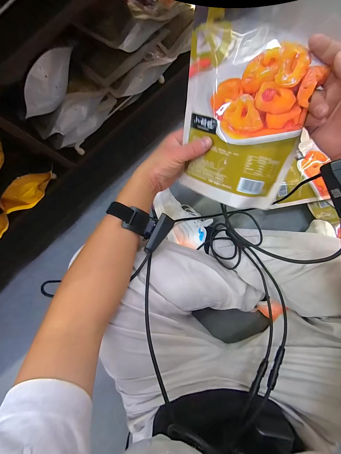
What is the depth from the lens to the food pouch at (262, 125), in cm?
26.8
